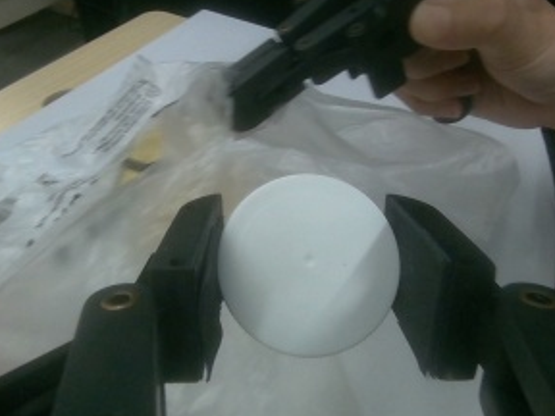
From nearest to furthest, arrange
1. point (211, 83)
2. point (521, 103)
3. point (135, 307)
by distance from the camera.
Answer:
point (135, 307), point (211, 83), point (521, 103)

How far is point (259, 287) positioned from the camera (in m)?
0.078

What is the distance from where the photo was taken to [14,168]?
0.359 m

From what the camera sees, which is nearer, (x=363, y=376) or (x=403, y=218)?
(x=403, y=218)

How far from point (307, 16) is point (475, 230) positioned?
25.6 centimetres

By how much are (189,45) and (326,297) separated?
522mm

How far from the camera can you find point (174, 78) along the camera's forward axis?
432 millimetres

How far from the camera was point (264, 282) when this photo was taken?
7.8 centimetres

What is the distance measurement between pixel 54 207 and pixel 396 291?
0.322m

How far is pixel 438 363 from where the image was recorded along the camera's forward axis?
2.93 inches

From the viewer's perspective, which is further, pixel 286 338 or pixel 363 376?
pixel 363 376

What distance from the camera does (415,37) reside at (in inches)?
6.75

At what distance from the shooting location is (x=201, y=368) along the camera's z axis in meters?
0.074

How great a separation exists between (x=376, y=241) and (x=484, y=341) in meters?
0.024

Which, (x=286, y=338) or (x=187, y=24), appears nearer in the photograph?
(x=286, y=338)

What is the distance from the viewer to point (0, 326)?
26.0 centimetres

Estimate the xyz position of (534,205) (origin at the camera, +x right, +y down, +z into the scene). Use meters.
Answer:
(0.228, -0.003, 0.376)

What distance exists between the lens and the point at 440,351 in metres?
0.074

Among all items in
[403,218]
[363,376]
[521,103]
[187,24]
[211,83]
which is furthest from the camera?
[187,24]

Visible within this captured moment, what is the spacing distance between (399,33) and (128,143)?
0.965 ft

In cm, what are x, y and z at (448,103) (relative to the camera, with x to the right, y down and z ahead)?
(9.3, -5.7, 22.9)

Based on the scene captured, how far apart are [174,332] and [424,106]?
206 mm

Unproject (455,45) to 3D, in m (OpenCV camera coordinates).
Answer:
(0.072, -0.066, 0.169)
